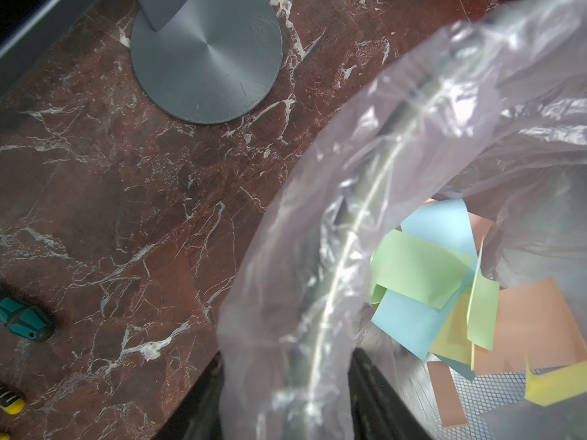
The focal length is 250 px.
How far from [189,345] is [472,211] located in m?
0.34

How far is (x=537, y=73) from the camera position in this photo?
2.92 inches

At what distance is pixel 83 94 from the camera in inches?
12.69

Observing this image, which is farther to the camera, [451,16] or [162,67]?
[451,16]

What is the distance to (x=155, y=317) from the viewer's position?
0.31 m

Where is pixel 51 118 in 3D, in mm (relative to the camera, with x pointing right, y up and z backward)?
(-319, 126, -318)

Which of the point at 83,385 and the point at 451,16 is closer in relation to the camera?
the point at 83,385

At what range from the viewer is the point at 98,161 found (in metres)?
0.32

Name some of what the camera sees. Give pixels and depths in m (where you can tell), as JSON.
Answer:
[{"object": "clear plastic bag", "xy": [338, 267]}, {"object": "green-handled screwdriver", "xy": [10, 317], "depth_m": 0.273}]

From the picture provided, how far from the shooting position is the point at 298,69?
34.1 cm

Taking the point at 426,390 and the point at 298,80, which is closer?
the point at 426,390

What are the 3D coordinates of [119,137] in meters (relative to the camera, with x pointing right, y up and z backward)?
(-0.230, 0.103, -0.321)

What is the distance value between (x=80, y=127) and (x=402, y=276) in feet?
1.40

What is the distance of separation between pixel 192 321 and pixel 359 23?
17.46 inches

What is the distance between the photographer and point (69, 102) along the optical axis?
0.32 m

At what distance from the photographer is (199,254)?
31.7 centimetres

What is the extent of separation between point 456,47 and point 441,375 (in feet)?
0.91

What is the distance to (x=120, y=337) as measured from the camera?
12.02 inches
